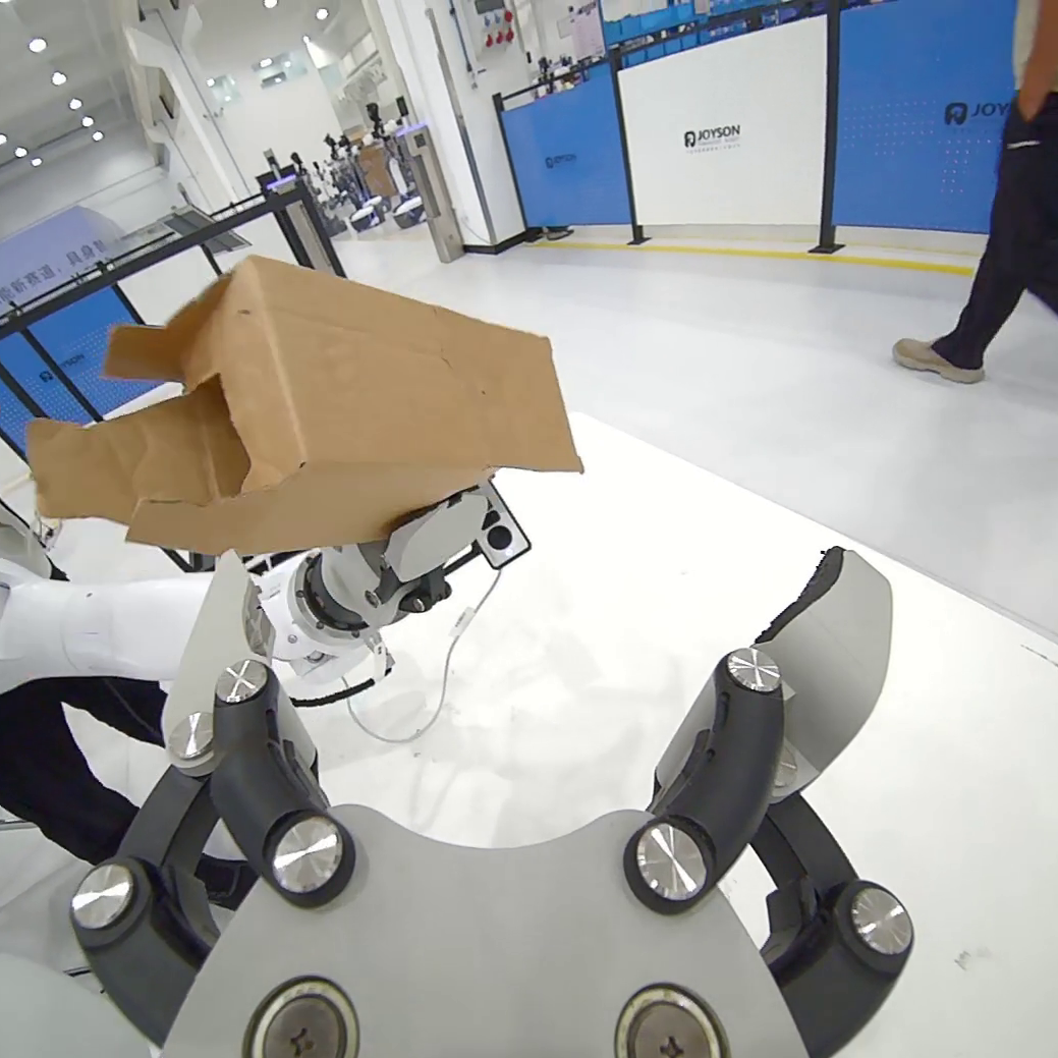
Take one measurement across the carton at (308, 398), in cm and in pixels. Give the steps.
True span ~ 21.8 cm
Edges: (28, 440), (552, 362)
Apparent span = sqrt((552 - 28)**2 + (440 - 362)**2) = 530 px
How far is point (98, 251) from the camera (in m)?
4.151
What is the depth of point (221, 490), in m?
0.206
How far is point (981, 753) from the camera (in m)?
0.300
